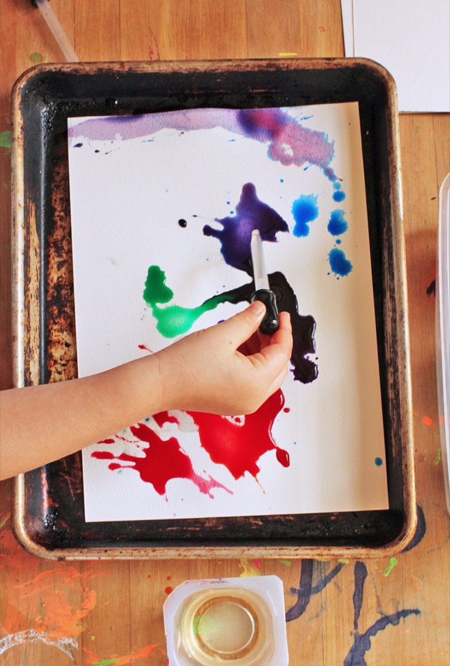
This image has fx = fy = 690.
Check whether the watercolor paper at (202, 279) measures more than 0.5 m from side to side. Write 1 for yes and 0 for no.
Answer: 0
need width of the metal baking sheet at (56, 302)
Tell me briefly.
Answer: In reality, the metal baking sheet at (56, 302) is 0.289 m wide.
